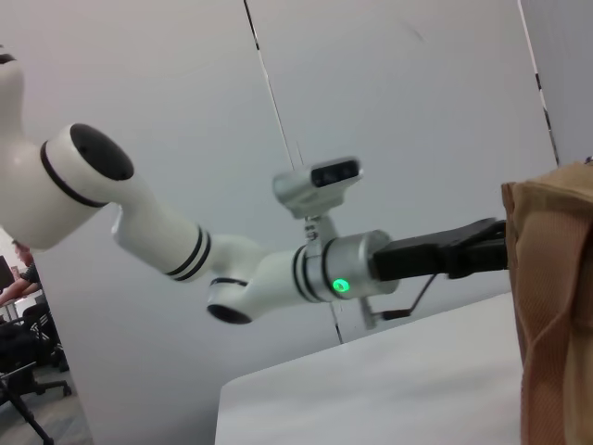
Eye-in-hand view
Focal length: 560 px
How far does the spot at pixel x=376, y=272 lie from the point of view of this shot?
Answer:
It's roughly 547mm from the lens.
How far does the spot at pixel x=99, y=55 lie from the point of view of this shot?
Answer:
It's roughly 817mm from the lens.
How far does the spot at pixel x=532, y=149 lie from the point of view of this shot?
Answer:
It's roughly 910mm from the lens.
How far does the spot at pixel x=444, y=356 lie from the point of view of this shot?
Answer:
It's roughly 742mm from the lens.
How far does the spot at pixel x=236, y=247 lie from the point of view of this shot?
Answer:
It's roughly 641mm from the lens.
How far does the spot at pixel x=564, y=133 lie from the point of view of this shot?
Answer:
It's roughly 887mm from the lens.
